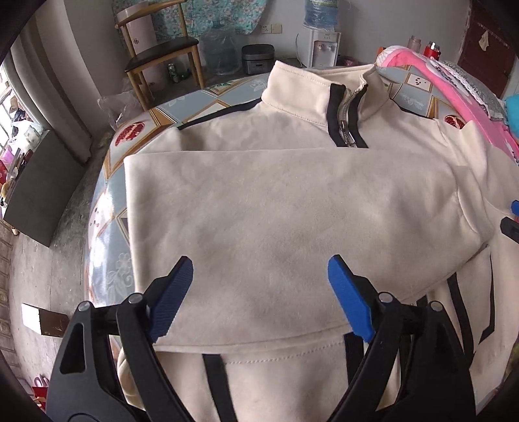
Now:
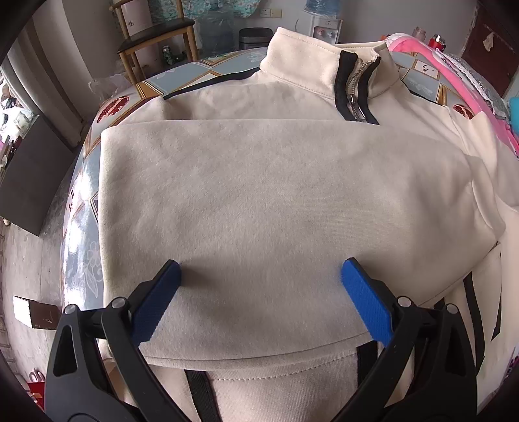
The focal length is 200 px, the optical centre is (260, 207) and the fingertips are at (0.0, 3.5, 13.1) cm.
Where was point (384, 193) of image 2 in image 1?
[367, 208]
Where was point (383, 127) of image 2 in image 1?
[369, 150]
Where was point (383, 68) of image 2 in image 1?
[373, 92]
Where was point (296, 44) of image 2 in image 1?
[292, 78]
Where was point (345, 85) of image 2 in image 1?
[337, 113]
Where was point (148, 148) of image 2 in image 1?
[169, 175]
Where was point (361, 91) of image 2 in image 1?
[351, 117]
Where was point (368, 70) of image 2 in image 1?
[356, 98]
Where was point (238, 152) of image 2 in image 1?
[245, 180]
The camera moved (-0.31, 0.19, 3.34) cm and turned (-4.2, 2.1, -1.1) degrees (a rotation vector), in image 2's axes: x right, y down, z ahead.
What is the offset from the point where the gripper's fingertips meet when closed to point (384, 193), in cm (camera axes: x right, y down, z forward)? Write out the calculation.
Match in image 1: (367, 208)
Lens distortion: too large to triangulate
Depth: about 12.4 cm
Right of the camera: about 8.9 cm
Down from the camera: about -1.0 cm
Offset = (right, down, depth) - fingertips = (8.9, -1.0, 12.4) - (0.0, 3.5, 13.1) = (8.9, -4.5, -0.7) cm
If I closed now, would that point be between the fingertips? no
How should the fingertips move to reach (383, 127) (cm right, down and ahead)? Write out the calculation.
Match in image 1: (369, 150)
Lens distortion: too large to triangulate
Depth: about 14.7 cm
Right of the camera: about 11.3 cm
Down from the camera: about -7.3 cm
Offset = (right, down, depth) - fingertips = (11.3, -7.3, 14.7) - (0.0, 3.5, 13.1) = (11.3, -10.8, 1.6) cm
If I closed now, would that point be between the fingertips? no
